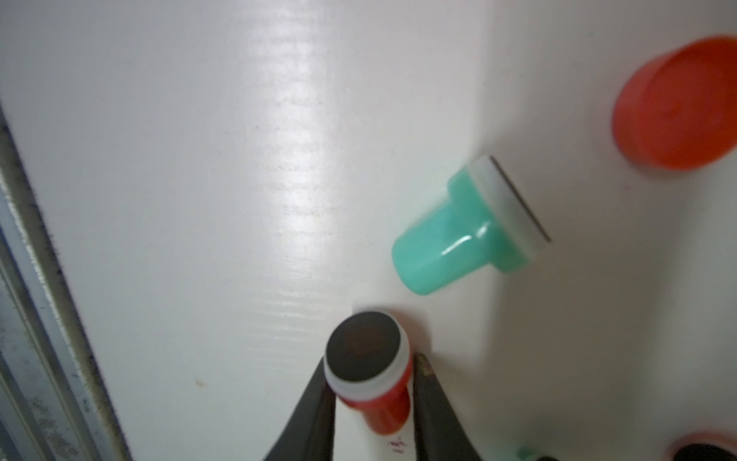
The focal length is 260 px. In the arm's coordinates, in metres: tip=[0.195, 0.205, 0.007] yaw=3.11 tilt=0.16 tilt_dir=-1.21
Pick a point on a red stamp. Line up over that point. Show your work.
Red stamp: pixel (383, 406)
Going straight down, the gripper lands at: (376, 373)
Error right in the image ≈ 0.004 m
Error up in the image ≈ 0.010 m (measured parallel to the ground, though from here the point appears below the landing spot)
Image right, in the arm's axes = (cos(yaw), sin(yaw)) = (cos(3.11), sin(3.11)) = (-1.000, 0.032)
Image up, in the arm's axes = (-sin(yaw), cos(yaw)) = (-0.032, -1.000)
Move = error right · image right + error up · image up = 0.004 · (-1.000, 0.032) + 0.010 · (-0.032, -1.000) = (-0.004, -0.010) m
New position = tip + move = (0.195, 0.205) + (-0.004, -0.010) = (0.191, 0.195) m
Distance to move = √((-0.004)² + (-0.010)²) = 0.011 m
Lined up to begin with (within 0.02 m)? 0.011 < 0.02, so yes
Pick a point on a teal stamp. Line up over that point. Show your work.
Teal stamp: pixel (451, 239)
Going straight down, the gripper lands at: (376, 373)
Error right in the image ≈ 0.018 m
Error up in the image ≈ 0.056 m
Image right, in the arm's axes = (cos(yaw), sin(yaw)) = (cos(3.11), sin(3.11)) = (-1.000, 0.032)
Image up, in the arm's axes = (-sin(yaw), cos(yaw)) = (-0.032, -1.000)
Move = error right · image right + error up · image up = 0.018 · (-1.000, 0.032) + 0.056 · (-0.032, -1.000) = (-0.020, -0.055) m
New position = tip + move = (0.195, 0.205) + (-0.020, -0.055) = (0.175, 0.150) m
Distance to move = √((-0.020)² + (-0.055)²) = 0.059 m
Lined up to begin with (within 0.02 m)? 0.059 ≥ 0.02, so no
